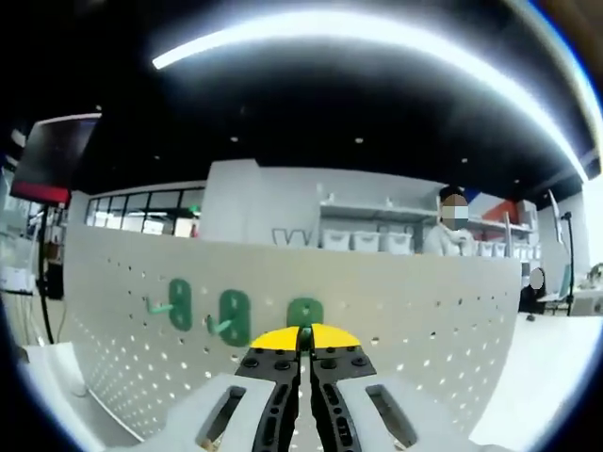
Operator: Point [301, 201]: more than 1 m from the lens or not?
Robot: Yes
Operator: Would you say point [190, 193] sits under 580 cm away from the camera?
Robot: Yes
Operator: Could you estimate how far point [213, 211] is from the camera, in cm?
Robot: 268.3 cm
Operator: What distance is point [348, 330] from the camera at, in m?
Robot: 0.126 m
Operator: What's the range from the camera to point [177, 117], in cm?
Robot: 180.4 cm
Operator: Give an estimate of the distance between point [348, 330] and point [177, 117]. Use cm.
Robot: 278.7 cm
